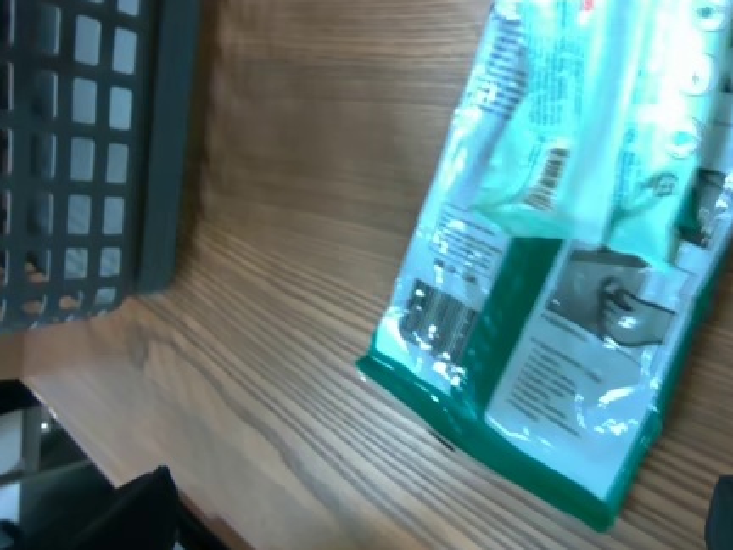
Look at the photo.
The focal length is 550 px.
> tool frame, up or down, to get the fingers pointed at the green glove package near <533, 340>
down
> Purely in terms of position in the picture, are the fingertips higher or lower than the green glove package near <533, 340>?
lower
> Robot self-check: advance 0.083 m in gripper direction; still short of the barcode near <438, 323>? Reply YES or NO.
YES
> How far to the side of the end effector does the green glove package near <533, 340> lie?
right 0.037 m
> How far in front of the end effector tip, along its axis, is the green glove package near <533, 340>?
0.130 m
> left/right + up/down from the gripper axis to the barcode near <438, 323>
left 0.003 m / down 0.043 m
